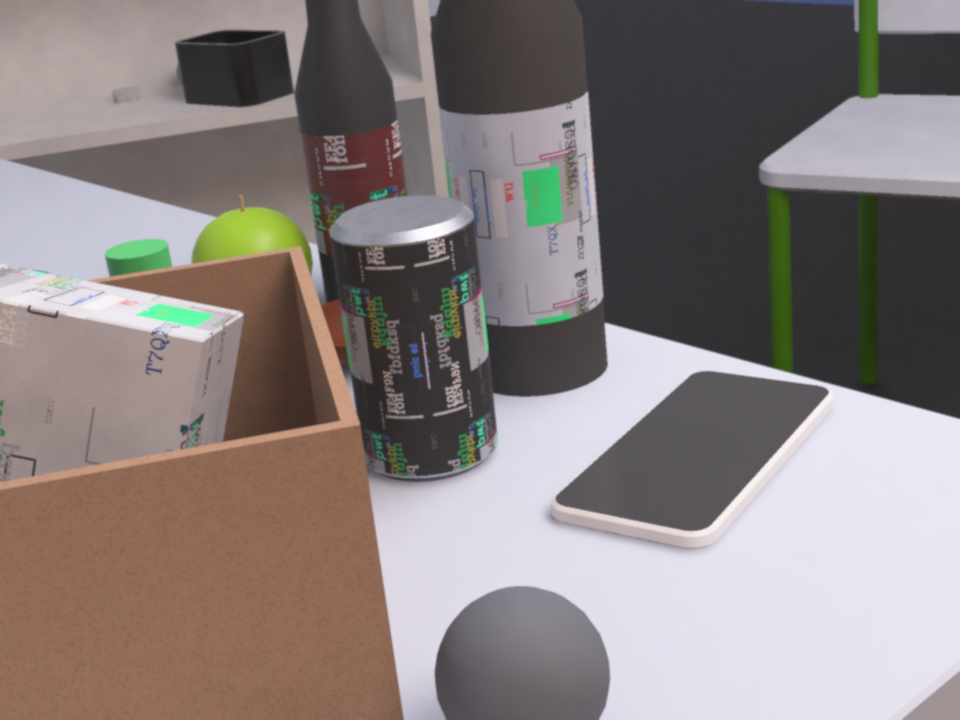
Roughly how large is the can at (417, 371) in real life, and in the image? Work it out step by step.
Actual size ~ 13.3 cm
Endpoints: (398, 197), (430, 480)
Size in pixels = sqrt((430 - 398)**2 + (480 - 197)**2) = 285 px
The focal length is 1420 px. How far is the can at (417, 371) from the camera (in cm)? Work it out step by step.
Distance from the camera = focal length * actual size / size in pixels = 1420 * 13.3 / 285 = 66.3 cm
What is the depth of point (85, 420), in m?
0.468
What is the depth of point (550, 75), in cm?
68.4
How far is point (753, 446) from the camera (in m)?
0.645
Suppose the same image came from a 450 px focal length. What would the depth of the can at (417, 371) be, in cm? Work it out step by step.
Distance from the camera = focal length * actual size / size in pixels = 450 * 13.3 / 285 = 21.0 cm
